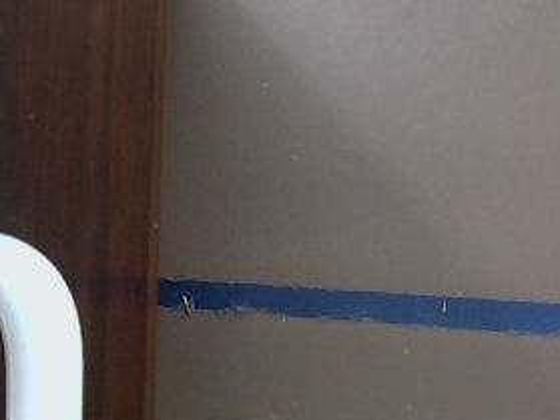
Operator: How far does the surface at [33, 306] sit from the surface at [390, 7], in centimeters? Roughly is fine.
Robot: 18 cm
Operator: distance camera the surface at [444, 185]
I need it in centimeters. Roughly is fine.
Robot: 28 cm
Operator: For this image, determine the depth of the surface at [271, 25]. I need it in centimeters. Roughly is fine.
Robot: 29 cm
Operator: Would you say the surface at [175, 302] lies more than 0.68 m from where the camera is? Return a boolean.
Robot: False
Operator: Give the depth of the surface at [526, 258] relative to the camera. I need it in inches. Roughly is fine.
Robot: 11 in
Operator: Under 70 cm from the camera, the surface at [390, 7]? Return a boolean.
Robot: True
